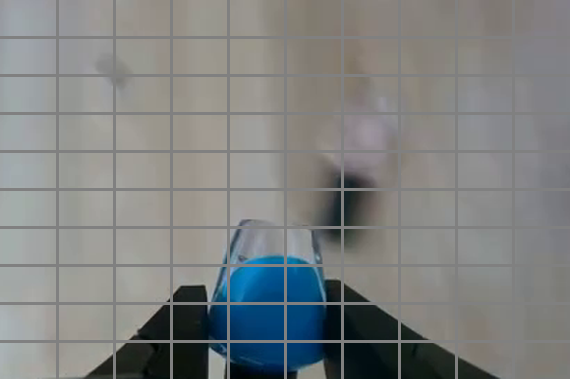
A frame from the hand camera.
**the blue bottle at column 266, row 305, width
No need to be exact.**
1 inch.

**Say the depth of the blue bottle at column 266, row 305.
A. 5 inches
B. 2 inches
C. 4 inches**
C.

